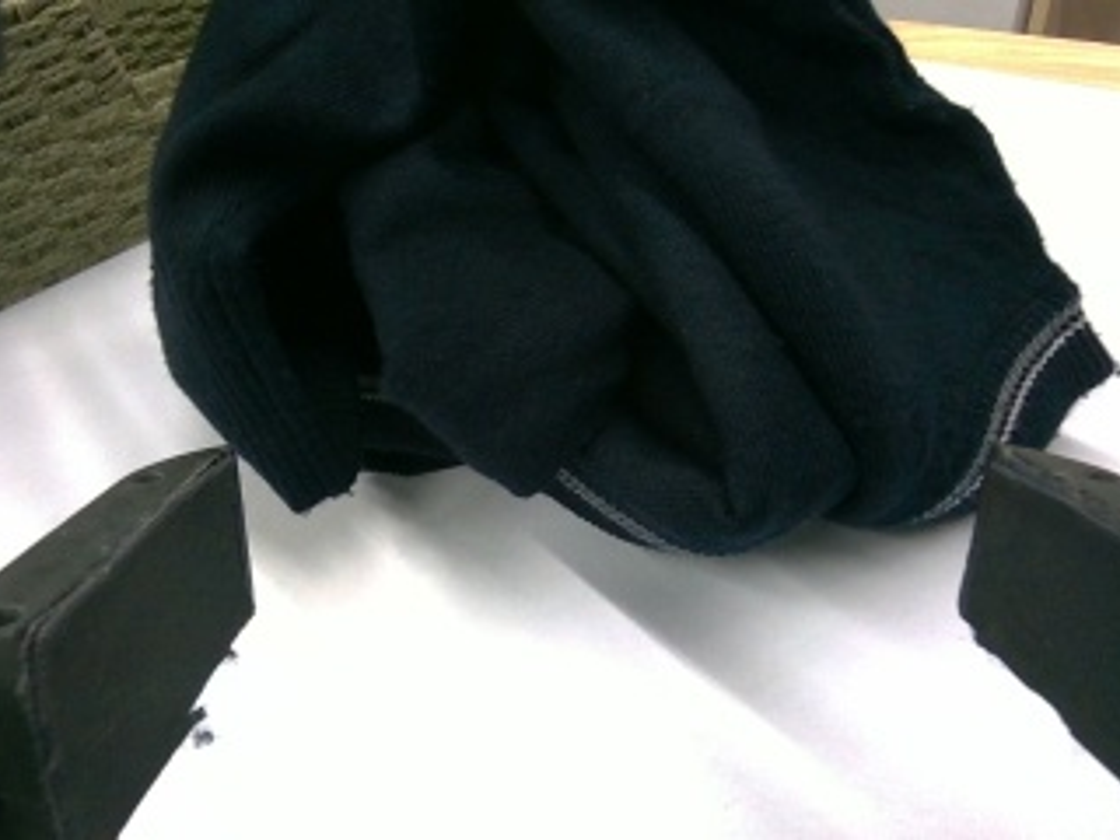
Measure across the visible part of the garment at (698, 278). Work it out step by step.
True size ≈ 21.5 cm
Opposite edges: (152, 278), (1069, 278)
Size in the image = 1069 - 152 = 917 px
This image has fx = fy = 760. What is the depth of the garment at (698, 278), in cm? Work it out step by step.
Distance = focal length × true size / size in the image = 760 × 21.5 / 917 = 17.8 cm
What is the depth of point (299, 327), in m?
0.200
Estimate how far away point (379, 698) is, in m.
0.187
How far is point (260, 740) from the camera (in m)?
0.185
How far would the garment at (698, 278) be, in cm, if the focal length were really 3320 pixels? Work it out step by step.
Distance = focal length × true size / size in the image = 3320 × 21.5 / 917 = 77.8 cm
